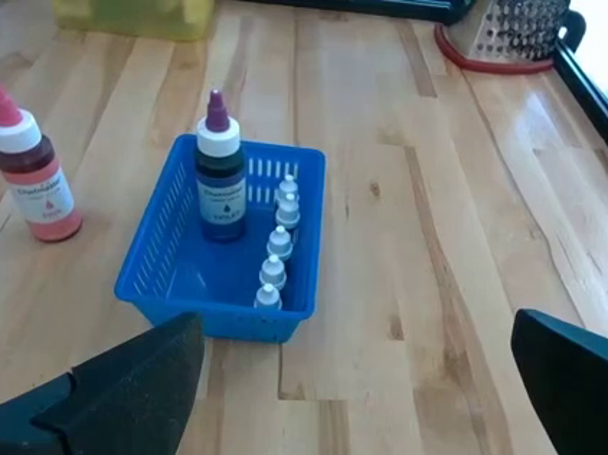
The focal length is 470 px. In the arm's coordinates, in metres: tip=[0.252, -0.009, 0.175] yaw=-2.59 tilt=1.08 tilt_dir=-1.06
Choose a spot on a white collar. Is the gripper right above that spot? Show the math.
White collar: pixel (13, 136)
Spot straight below the gripper: below the image
Offset right in the image ~ -0.193 m
Offset up in the image ~ 0.182 m
Image right, in the arm's axes = (cos(yaw), sin(yaw)) = (cos(-2.59), sin(-2.59)) = (-0.852, -0.524)
Image up, in the arm's axes = (-sin(yaw), cos(yaw)) = (0.524, -0.852)
Move = offset right * image right + offset up * image up = -0.193 * (-0.852, -0.524) + 0.182 * (0.524, -0.852) = (0.260, -0.054) m
Target = tip + move = (0.252, -0.009) + (0.260, -0.054) = (0.512, -0.063) m
Length of the move = sqrt(0.260**2 + (-0.054)**2) = 0.266 m
Lined up (within 0.02 m)? 0.266 >= 0.02, so no
